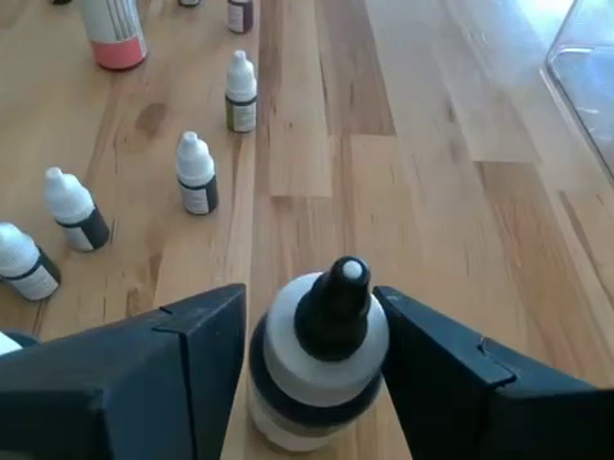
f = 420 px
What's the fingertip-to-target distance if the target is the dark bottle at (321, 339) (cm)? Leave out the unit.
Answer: 2.7
